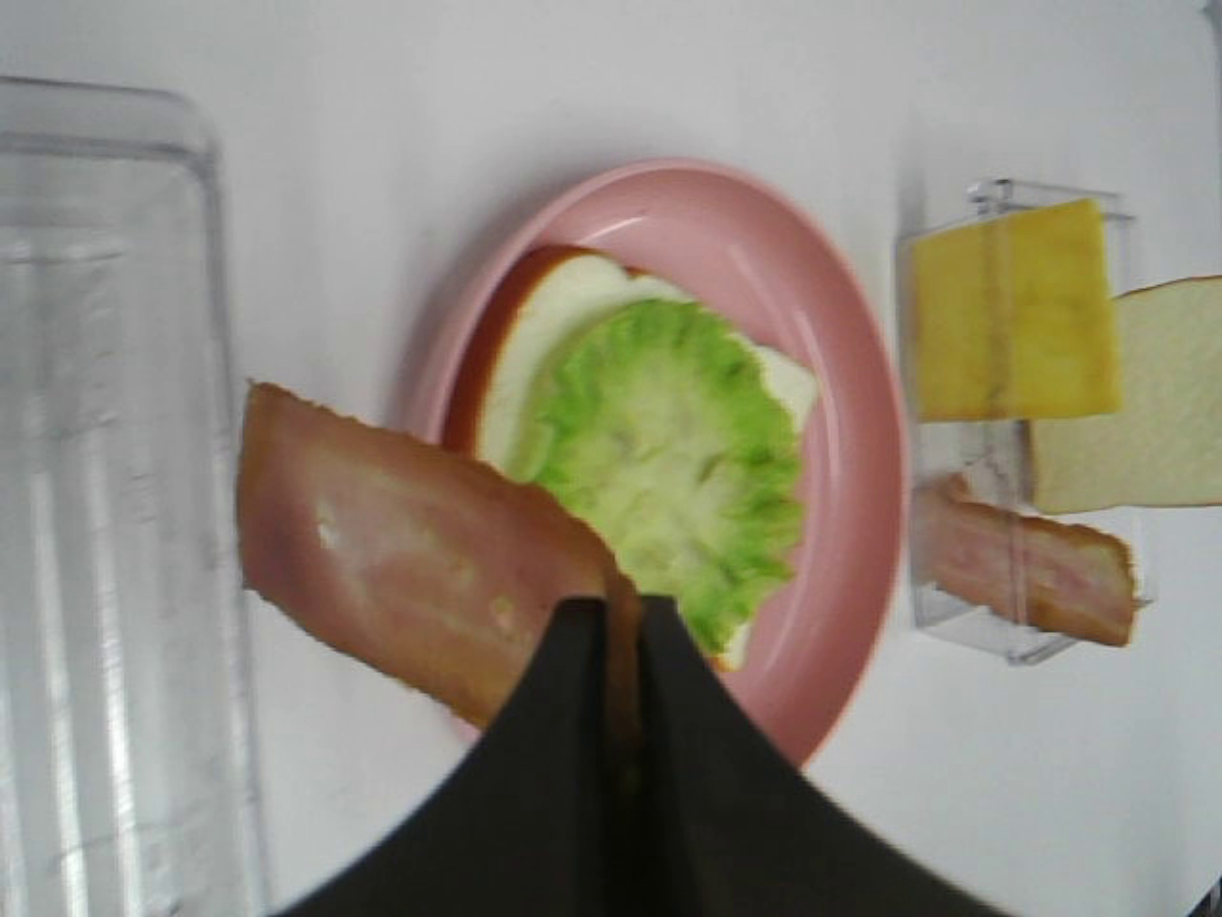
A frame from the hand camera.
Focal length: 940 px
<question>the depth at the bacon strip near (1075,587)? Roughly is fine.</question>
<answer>358 mm</answer>
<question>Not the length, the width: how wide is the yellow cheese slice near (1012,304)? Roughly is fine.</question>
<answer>80 mm</answer>
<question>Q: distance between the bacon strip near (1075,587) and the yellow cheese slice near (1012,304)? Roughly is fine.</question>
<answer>111 mm</answer>
